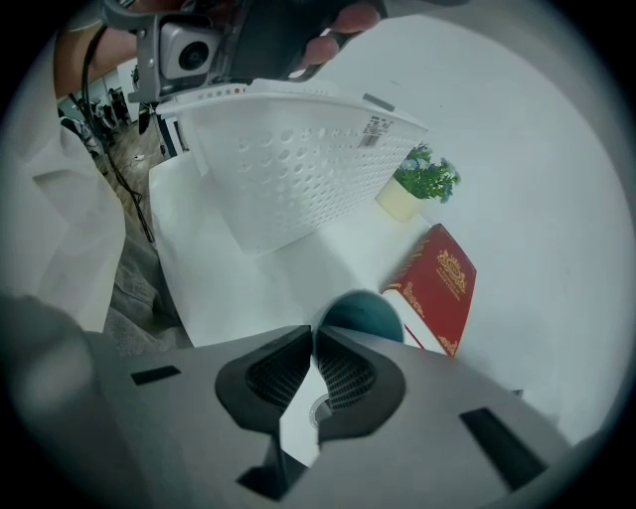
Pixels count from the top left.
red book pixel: <438, 284>
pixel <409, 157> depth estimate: 10 in
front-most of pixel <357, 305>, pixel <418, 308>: Pixel <357, 305>
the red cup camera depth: Red cup not found
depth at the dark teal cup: 5 in
